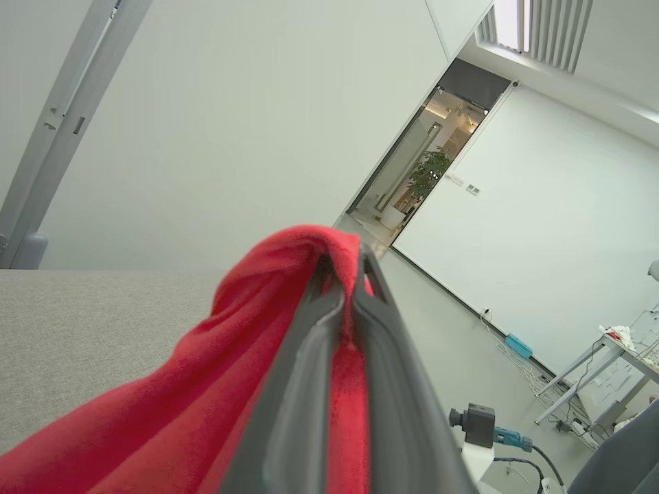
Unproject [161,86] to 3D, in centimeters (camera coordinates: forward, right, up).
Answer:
(64.5, -33.1, 31.7)

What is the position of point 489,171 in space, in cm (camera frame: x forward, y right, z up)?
(373.2, 180.5, 84.9)

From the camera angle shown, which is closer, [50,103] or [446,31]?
[50,103]

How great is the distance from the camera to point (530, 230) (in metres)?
3.534

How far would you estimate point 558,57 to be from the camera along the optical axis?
116.65 inches

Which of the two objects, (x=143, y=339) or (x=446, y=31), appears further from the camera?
(x=446, y=31)

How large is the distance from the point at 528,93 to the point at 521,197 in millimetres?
1158

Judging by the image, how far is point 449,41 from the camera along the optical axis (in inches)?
47.06

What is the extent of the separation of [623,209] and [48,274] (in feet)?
13.909

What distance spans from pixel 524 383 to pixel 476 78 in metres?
3.252

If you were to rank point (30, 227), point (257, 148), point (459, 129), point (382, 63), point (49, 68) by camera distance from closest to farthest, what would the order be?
1. point (49, 68)
2. point (30, 227)
3. point (257, 148)
4. point (382, 63)
5. point (459, 129)

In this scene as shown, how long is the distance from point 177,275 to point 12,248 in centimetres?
35.1

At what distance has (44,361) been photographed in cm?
32.9

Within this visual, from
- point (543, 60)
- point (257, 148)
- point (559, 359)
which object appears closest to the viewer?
point (257, 148)

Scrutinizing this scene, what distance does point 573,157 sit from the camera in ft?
11.000

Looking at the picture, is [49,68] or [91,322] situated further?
[49,68]

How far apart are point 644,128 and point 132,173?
4.095 meters

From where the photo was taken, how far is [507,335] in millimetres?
3641

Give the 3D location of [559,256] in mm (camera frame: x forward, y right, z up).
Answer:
(3411, 2372, -95)

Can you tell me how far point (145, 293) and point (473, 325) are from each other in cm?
357.5

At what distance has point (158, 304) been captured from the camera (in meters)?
0.510

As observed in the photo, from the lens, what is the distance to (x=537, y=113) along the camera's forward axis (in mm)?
3516

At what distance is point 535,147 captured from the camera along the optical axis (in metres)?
3.519
